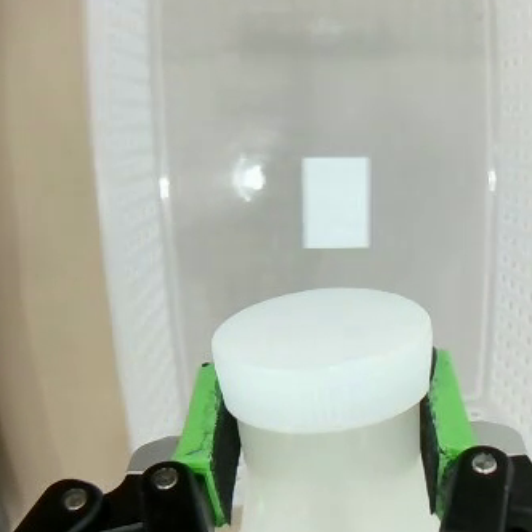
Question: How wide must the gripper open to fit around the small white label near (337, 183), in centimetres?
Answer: Approx. 3.6 centimetres

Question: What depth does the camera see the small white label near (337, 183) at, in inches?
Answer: Approx. 12.5 inches

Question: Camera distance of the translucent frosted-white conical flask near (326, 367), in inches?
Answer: Approx. 4.6 inches

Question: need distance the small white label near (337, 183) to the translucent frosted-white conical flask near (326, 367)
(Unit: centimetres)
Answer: Approx. 21.1 centimetres

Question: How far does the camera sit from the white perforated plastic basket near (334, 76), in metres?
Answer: Approx. 0.306 metres

